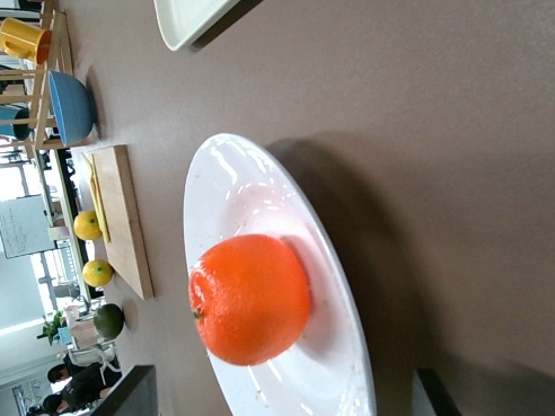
With the orange @ (x=248, y=284) as the fixed target, is the plate @ (x=300, y=406) moved down or up in the image?
=> up
In image coordinates, is the end effector's position right of the orange @ (x=248, y=284)?
=> yes
Moving 29 mm along the pointing direction, do the gripper's fingertips undershoot the orange @ (x=248, y=284)?
=> yes
Picture the gripper moving 71 mm forward the way it points: would its fingertips end up past the plate @ (x=300, y=406)?
=> no
